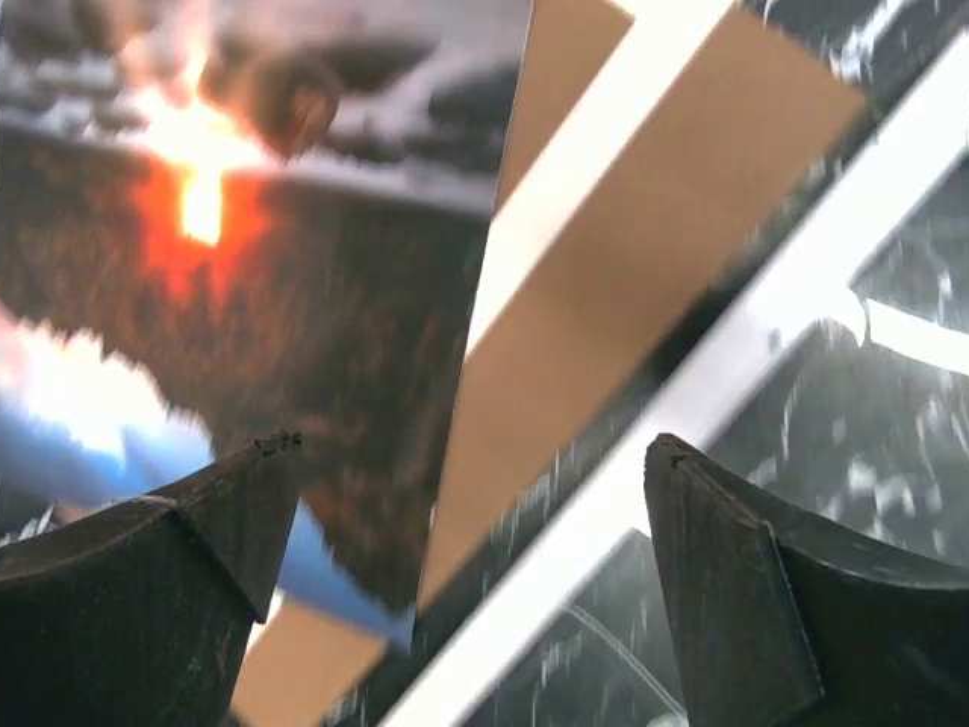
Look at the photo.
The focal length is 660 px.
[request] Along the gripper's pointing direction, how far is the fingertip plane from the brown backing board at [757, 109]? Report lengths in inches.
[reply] About 5.5 in
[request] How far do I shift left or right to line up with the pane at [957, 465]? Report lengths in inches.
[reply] Right 6.6 in
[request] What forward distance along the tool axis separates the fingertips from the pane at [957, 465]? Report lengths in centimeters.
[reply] About 3.6 cm
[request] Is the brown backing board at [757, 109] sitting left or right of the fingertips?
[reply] Right
